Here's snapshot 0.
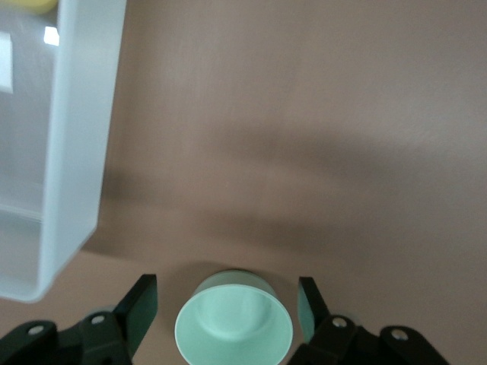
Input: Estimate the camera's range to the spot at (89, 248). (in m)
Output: 0.317
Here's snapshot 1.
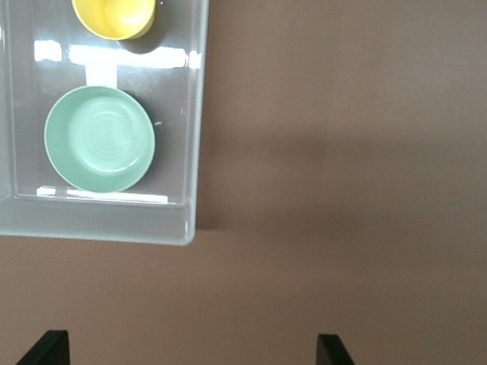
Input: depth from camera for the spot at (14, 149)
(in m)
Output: 0.491
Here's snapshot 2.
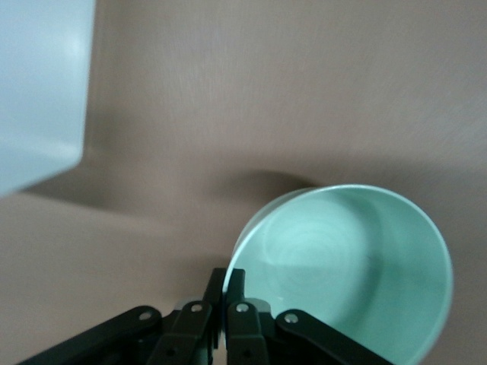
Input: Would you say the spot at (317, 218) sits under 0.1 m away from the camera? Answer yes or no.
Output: No.
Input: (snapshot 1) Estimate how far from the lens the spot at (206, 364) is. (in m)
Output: 0.569
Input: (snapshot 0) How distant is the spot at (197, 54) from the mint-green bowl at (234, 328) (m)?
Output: 0.300
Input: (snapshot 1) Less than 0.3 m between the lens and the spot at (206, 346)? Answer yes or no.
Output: No.
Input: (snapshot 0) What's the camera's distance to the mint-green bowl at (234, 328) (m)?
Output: 0.347
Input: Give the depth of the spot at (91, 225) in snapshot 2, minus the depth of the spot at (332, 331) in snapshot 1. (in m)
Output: -0.378
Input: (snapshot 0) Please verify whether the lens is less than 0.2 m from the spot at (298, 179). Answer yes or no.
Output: No.
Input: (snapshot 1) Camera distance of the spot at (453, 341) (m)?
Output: 0.589
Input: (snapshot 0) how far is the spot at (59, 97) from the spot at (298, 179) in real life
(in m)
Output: 0.211
